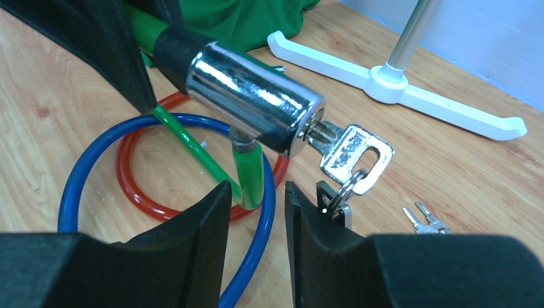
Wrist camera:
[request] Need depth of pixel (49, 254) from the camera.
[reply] Estimated at 32 millimetres.
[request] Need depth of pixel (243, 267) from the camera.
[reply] Estimated at 204 millimetres.
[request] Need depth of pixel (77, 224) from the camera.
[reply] Estimated at 204 millimetres.
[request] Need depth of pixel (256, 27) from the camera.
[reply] Estimated at 416 millimetres.
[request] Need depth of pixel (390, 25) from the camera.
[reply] Estimated at 558 millimetres.
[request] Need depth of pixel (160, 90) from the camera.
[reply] Estimated at 339 millimetres.
